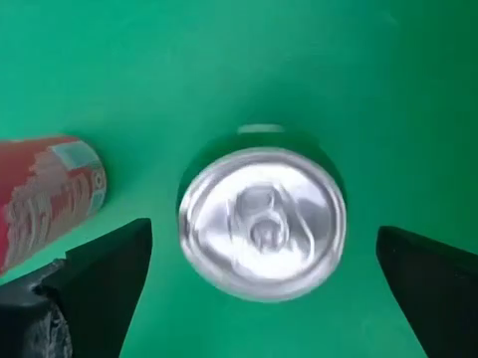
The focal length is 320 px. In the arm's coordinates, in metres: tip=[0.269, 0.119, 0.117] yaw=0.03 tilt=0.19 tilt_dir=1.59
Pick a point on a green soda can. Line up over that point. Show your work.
Green soda can: pixel (261, 224)
Spot straight below the gripper: (263, 238)
Error right in the picture ≈ -0.002 m
Error up in the picture ≈ 0.008 m
Picture right, in the arm's axes = (cos(yaw), sin(yaw)) = (cos(0.03), sin(0.03)) = (1.000, 0.030)
Picture up, in the arm's axes = (-sin(yaw), cos(yaw)) = (-0.030, 1.000)
Move = error right × picture right + error up × picture up = -0.002 × (1.000, 0.030) + 0.008 × (-0.030, 1.000) = (-0.002, 0.008) m
Goal = tip + move = (0.269, 0.119) + (-0.002, 0.008) = (0.267, 0.127) m
Length of the move = √((-0.002)² + 0.008²) = 0.008 m
Lined up to begin with (within 0.02 m)? 0.008 < 0.02, so yes
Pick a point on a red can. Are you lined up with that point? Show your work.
Red can: pixel (3, 213)
Spot straight below the gripper: (263, 238)
Error right in the picture ≈ -0.103 m
Error up in the picture ≈ 0.004 m
Picture right, in the arm's axes = (cos(yaw), sin(yaw)) = (cos(0.03), sin(0.03)) = (1.000, 0.030)
Picture up, in the arm's axes = (-sin(yaw), cos(yaw)) = (-0.030, 1.000)
Move = error right × picture right + error up × picture up = -0.103 × (1.000, 0.030) + 0.004 × (-0.030, 1.000) = (-0.103, 0.001) m
Goal = tip + move = (0.269, 0.119) + (-0.103, 0.001) = (0.166, 0.120) m
Length of the move = √((-0.103)² + 0.001²) = 0.103 m
Lined up (within 0.02 m)? 0.103 ≥ 0.02, so no
